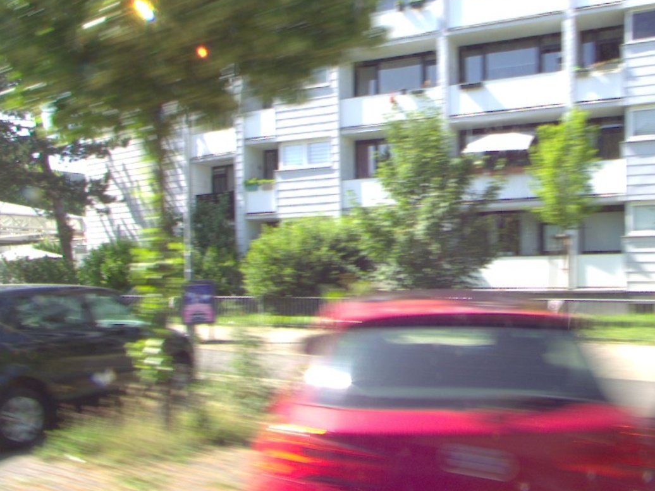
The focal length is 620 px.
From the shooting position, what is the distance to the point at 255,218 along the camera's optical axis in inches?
928

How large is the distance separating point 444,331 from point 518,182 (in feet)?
56.4

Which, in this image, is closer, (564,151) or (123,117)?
(123,117)

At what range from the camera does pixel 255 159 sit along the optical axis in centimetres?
2419

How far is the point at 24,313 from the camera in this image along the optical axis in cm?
639

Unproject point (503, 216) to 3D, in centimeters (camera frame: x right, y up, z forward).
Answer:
(630, 102, 2163)

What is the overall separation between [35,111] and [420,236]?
9.65 meters

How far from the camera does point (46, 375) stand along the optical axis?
6.43m

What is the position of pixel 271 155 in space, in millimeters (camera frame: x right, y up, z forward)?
(-2080, 3373, 25018)

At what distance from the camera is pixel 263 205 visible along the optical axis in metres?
23.3

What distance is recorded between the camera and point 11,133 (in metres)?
30.8

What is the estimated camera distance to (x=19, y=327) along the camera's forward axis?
20.7 feet

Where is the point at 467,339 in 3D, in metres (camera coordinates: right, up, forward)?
(0.57, -0.37, 2.45)

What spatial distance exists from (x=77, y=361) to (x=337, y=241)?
407 inches

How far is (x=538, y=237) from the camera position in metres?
19.6

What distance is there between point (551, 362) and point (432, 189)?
12148 millimetres

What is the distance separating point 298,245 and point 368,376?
500 inches

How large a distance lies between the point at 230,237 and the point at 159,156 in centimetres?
1762

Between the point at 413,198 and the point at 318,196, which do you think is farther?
the point at 318,196

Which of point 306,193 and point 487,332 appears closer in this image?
point 487,332

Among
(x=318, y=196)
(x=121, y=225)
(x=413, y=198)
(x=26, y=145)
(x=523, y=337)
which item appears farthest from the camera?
(x=121, y=225)

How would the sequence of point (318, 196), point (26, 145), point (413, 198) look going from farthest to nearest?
point (26, 145)
point (318, 196)
point (413, 198)

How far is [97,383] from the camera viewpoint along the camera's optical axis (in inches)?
277
